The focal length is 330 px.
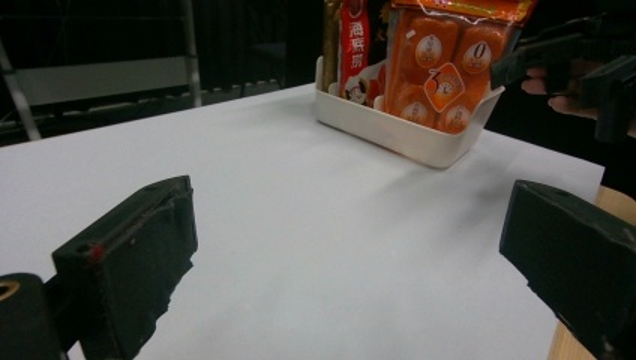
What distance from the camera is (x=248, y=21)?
234.6cm

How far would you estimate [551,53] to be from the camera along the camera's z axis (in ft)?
0.935

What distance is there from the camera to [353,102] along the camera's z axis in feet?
1.496

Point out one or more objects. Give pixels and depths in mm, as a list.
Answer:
- orange pack (441, 68): 368 mm
- basket (390, 134): 421 mm

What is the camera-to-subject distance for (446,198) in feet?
1.168

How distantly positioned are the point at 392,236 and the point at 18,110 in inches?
65.89

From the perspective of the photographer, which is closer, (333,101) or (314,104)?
(333,101)

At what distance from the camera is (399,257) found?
27.1cm

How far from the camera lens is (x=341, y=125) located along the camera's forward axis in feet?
1.534

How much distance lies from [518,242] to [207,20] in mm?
2457

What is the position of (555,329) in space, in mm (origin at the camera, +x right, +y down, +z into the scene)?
(166, 104, 226)

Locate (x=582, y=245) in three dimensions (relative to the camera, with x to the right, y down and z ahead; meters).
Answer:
(0.055, 0.013, 0.067)

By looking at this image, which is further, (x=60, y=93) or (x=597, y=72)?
(x=60, y=93)

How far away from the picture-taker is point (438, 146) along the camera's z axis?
0.387m

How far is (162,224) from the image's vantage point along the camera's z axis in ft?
0.242

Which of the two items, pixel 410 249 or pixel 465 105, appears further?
pixel 465 105

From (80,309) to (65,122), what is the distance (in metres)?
2.208

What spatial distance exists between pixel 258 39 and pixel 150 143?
2.305m
